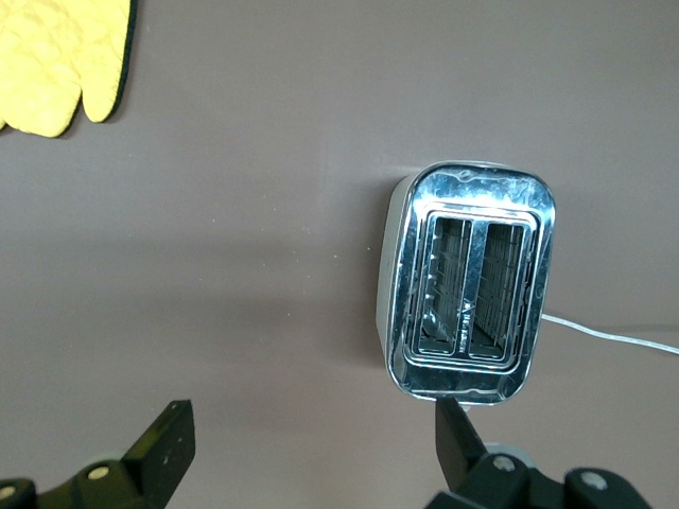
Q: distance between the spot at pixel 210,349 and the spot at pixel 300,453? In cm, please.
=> 21.0 centimetres
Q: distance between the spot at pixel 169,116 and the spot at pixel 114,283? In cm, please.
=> 25.5 centimetres
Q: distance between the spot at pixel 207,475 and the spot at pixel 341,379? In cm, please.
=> 26.1 centimetres
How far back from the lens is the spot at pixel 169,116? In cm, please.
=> 57.1 centimetres
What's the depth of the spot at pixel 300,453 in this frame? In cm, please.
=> 62.4 centimetres
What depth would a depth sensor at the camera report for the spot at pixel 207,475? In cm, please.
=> 63.0 centimetres
